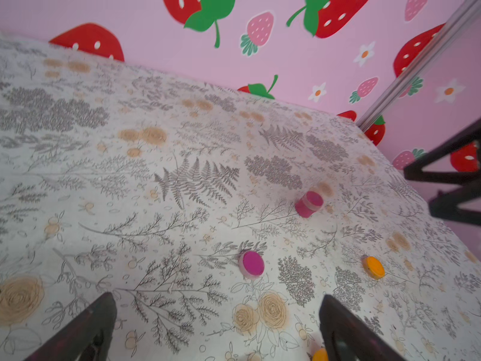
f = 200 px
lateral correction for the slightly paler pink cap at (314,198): right
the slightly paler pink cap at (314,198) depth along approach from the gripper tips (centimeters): 22.5
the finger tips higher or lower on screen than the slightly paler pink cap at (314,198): lower
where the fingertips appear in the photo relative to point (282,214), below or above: below
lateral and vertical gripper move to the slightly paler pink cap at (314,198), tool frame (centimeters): right 14.9 and down 7.6
